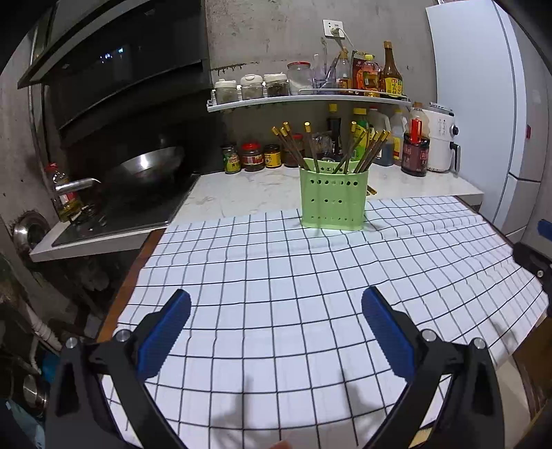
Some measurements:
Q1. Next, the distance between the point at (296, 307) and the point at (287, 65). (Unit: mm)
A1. I'd say 767 millimeters.

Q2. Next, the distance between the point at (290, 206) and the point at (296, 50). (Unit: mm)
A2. I'd say 650 millimeters.

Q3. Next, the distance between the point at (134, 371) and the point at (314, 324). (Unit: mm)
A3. I'd say 253 millimeters.

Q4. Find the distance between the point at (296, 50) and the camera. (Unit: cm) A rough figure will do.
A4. The point at (296, 50) sits about 61 centimeters away.

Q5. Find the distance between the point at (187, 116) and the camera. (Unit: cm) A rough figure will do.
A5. About 71 centimeters from the camera.

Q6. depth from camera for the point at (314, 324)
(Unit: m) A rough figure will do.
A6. 0.27 meters or so.

